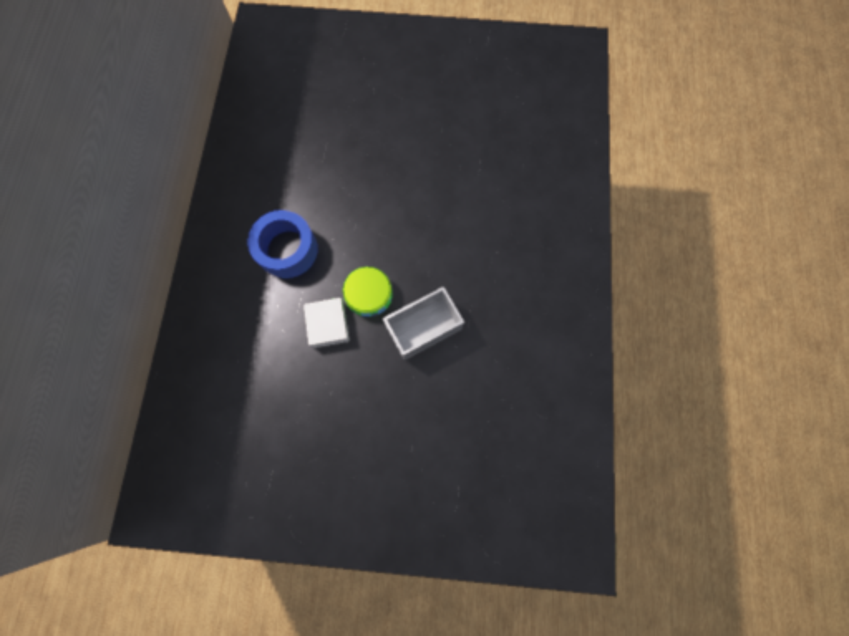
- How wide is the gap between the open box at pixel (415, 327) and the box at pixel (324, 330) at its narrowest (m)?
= 0.068
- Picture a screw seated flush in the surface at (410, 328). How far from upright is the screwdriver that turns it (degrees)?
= 1
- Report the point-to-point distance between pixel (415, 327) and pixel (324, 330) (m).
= 0.158
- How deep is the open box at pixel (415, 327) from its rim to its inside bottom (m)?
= 0.054
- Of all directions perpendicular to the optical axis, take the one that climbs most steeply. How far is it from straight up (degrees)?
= 76
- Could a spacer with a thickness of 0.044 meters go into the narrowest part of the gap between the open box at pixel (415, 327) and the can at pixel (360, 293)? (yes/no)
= no
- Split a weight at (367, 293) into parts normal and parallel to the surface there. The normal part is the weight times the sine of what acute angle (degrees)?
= 90
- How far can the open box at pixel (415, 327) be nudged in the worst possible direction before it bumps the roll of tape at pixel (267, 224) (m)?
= 0.182
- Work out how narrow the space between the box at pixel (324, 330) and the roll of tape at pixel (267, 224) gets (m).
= 0.067
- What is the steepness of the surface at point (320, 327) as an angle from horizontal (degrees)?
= 0
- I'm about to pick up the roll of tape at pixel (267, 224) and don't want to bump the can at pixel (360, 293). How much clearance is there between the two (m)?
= 0.079
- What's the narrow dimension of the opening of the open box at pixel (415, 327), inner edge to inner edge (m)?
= 0.062
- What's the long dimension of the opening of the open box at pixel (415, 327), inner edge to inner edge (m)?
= 0.107
